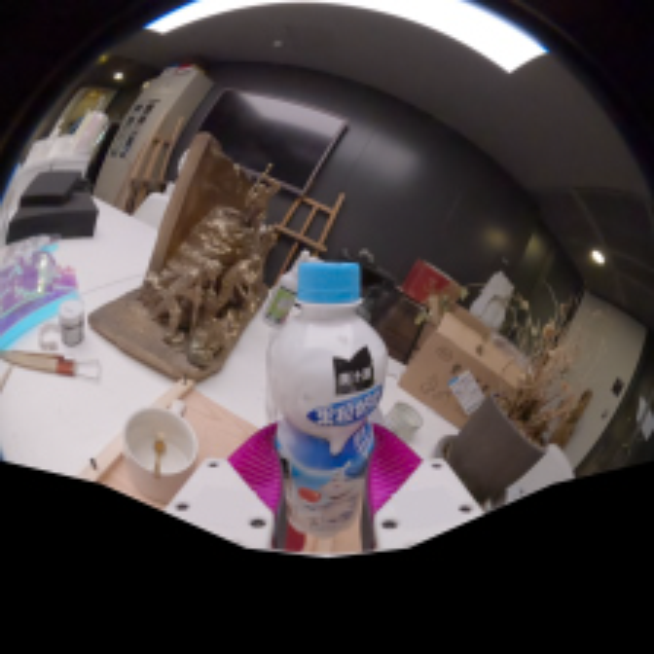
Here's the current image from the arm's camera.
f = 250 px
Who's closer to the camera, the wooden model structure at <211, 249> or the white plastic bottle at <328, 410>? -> the white plastic bottle
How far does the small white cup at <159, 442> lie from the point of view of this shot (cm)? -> 23.4 centimetres
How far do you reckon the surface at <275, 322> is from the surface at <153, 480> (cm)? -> 56.7 centimetres
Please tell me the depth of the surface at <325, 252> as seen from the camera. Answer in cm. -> 227.5 centimetres
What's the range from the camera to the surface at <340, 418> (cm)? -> 9.3 centimetres
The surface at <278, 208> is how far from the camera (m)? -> 2.171 metres
